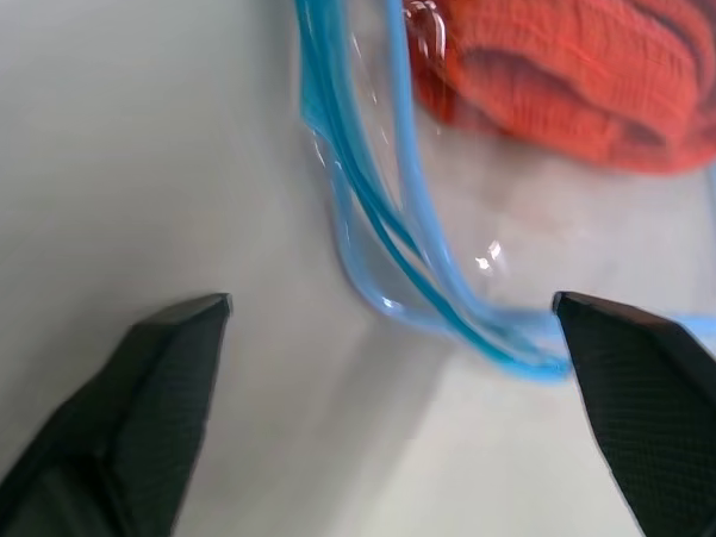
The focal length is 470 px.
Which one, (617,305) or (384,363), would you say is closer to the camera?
(617,305)

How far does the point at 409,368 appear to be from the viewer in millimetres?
136

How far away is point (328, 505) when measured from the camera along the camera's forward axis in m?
0.117

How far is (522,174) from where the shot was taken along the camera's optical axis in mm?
151

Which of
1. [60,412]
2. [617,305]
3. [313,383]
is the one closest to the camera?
[60,412]

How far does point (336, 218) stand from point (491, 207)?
49 millimetres

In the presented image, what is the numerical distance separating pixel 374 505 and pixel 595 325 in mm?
75

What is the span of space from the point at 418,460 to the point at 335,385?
3.3 cm

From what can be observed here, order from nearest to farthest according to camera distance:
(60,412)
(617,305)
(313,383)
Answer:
(60,412) < (617,305) < (313,383)

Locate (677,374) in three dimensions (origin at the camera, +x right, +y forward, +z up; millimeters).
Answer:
(45, 66, -15)

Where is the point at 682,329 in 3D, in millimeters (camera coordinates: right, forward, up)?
(50, 72, -9)

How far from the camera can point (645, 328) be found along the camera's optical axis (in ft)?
0.239

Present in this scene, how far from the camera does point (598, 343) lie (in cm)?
8.6

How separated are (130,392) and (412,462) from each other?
92mm

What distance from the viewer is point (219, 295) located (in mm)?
93

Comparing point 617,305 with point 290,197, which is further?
point 290,197

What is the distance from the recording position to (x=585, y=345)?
9.0cm

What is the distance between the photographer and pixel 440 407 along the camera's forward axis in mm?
137

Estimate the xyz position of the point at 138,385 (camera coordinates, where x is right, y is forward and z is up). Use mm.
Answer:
(-29, 61, -15)

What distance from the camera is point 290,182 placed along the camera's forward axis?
12.5cm

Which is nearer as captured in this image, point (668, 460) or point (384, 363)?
point (668, 460)

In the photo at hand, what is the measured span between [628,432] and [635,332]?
0.66 inches
